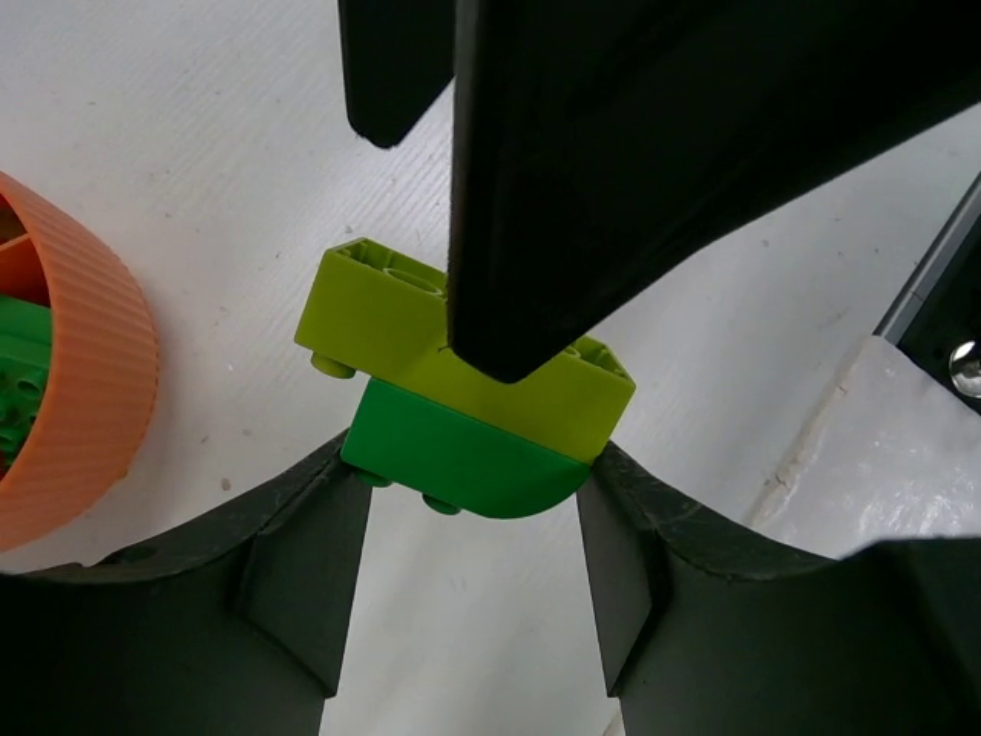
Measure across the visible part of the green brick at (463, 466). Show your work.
True size ≈ 4.4 cm
Endpoints: (354, 421), (556, 504)
Apparent size = √((556 − 354)² + (504 − 421)²) = 218 px
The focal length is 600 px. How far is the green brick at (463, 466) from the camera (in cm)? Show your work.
Distance = focal length × true size ÷ apparent size = 600 × 4.4 ÷ 218 = 12.1 cm
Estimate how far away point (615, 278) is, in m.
0.067
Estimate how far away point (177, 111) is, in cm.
28.0
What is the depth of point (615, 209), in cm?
6.1
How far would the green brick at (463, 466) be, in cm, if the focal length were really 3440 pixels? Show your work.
Distance = focal length × true size ÷ apparent size = 3440 × 4.4 ÷ 218 = 69.4 cm
